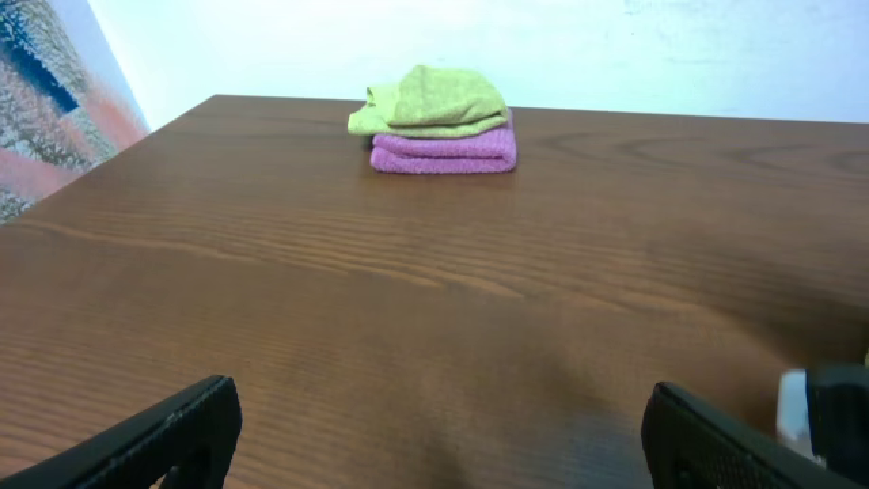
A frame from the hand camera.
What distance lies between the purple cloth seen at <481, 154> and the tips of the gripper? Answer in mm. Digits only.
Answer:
370
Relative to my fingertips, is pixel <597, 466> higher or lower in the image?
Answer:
lower
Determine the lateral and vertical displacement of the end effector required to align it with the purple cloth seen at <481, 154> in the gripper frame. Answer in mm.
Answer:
right: 44, down: 40
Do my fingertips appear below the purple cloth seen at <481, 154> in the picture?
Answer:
yes
